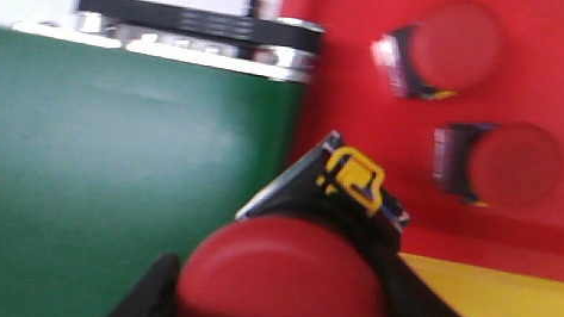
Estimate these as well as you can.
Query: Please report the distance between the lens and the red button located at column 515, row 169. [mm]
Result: 246 millimetres
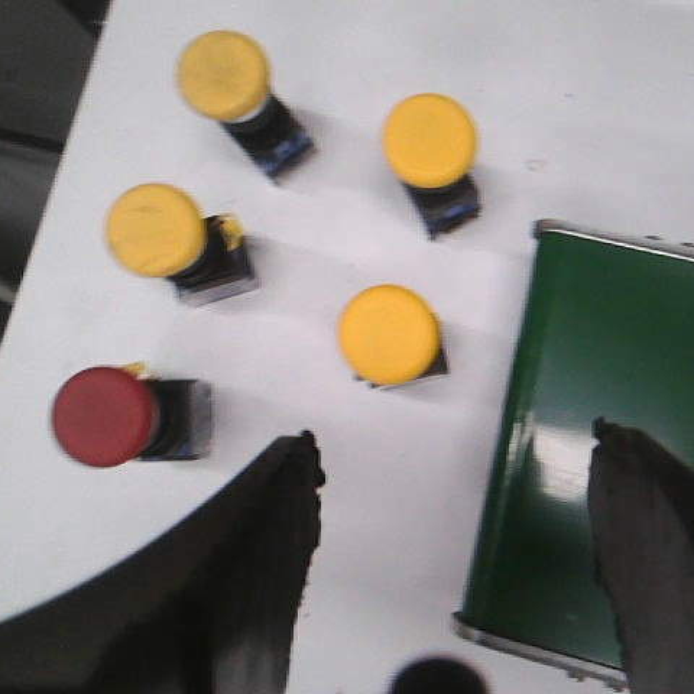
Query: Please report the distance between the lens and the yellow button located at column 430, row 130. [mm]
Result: 277 millimetres
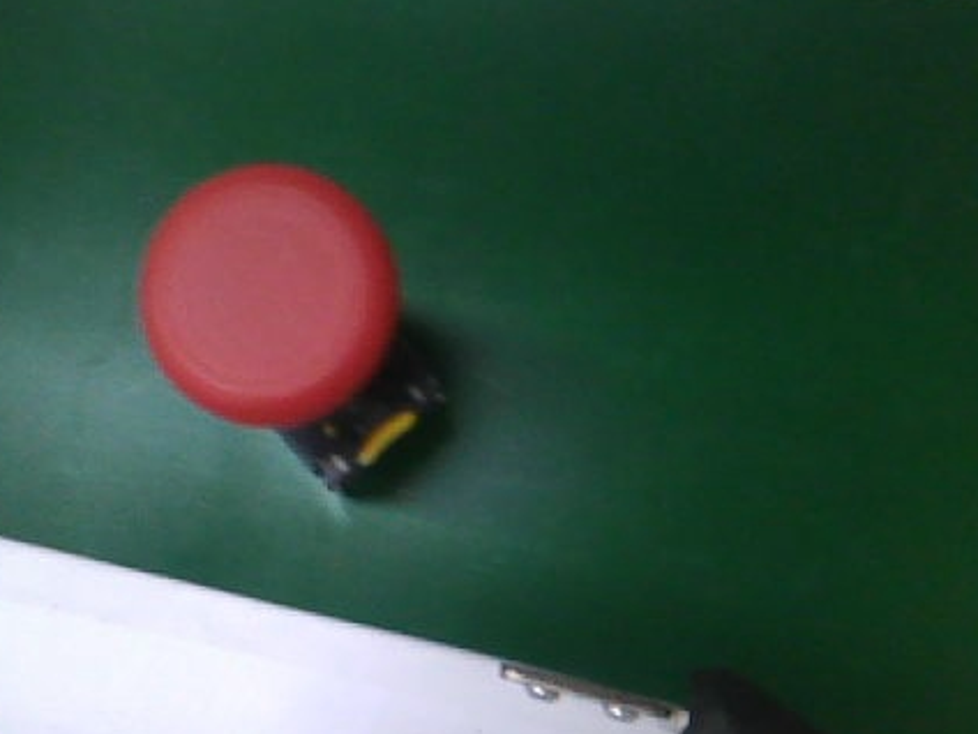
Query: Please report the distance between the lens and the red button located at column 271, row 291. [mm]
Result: 165 millimetres
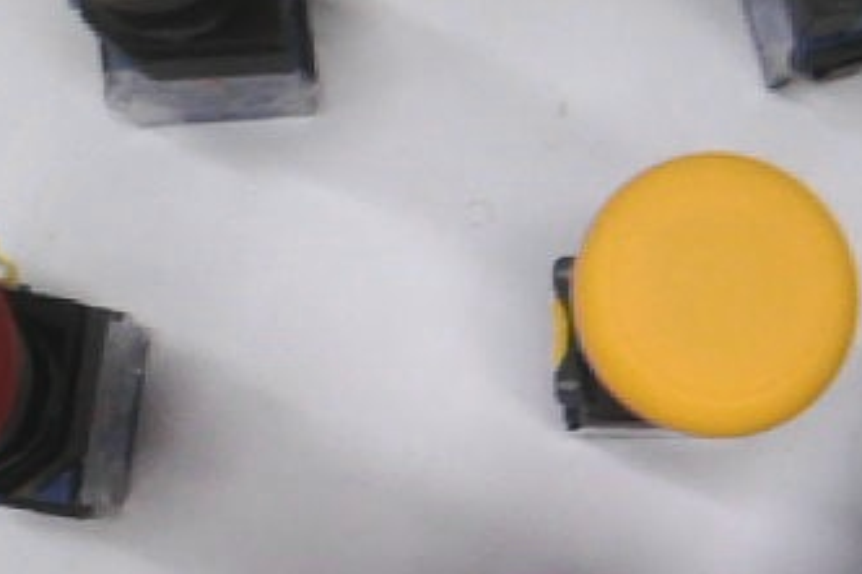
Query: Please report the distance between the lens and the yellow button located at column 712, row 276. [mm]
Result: 168 millimetres
